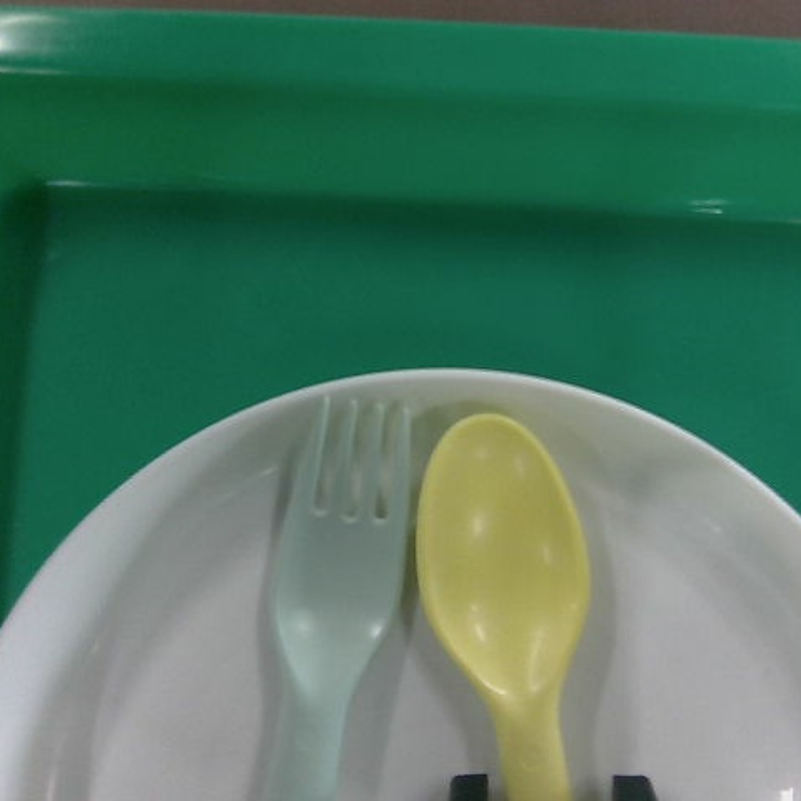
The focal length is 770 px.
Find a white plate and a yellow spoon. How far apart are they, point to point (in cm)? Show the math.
White plate: at (741, 675), depth ≈ 15.9 cm
Yellow spoon: at (501, 543), depth ≈ 15.2 cm
Offset across the image ≈ 5.7 cm
Depth offset = 15.9 − 15.2 = 0.7 cm
Distance = √(offset across the image² + depth offset²) = √(5.7² + 0.7²) = 5.7 cm
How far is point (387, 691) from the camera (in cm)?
15.9
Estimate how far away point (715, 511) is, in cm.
15.4
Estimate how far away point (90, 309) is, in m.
0.172
